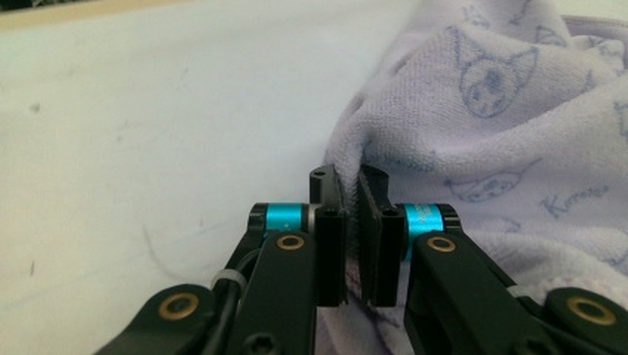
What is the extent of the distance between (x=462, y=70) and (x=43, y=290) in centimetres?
17.1

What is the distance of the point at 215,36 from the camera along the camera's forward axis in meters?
0.230

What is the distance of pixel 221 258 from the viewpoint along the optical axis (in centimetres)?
13.3

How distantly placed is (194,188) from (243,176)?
23mm

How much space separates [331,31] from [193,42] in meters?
0.099

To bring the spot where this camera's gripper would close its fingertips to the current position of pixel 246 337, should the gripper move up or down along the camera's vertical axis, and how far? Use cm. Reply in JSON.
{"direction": "down", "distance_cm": 1.6}

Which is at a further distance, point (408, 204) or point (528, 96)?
point (528, 96)

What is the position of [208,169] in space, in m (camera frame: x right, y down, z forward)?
(-0.053, -0.004, 0.159)

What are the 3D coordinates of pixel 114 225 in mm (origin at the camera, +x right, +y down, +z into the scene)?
(-87, 21, 139)

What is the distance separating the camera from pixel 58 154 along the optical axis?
0.527 ft

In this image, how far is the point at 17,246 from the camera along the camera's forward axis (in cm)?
13.2

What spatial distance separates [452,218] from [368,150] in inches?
1.33

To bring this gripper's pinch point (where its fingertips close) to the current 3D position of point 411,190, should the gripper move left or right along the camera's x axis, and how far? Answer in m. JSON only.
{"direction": "right", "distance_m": 0.024}

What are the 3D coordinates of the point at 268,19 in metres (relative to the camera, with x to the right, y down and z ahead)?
(-0.035, -0.121, 0.245)

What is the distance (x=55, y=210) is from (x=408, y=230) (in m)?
0.152

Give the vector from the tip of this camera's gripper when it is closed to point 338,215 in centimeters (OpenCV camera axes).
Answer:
(-0.4, 0.2, -3.3)

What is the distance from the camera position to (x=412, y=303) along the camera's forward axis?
7.4cm

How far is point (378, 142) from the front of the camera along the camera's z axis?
99 mm

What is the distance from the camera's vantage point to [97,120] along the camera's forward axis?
6.93 inches

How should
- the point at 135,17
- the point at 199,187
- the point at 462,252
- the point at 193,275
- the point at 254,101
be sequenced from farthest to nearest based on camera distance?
the point at 135,17
the point at 254,101
the point at 199,187
the point at 193,275
the point at 462,252

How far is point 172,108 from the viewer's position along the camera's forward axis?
0.603ft

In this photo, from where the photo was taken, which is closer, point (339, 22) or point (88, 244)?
point (88, 244)

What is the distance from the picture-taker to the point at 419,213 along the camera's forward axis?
0.081 metres

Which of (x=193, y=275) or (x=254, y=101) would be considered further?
(x=254, y=101)

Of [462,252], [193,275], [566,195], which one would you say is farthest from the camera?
[193,275]

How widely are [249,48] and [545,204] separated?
195 mm

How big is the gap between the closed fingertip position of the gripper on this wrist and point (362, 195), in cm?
2.3
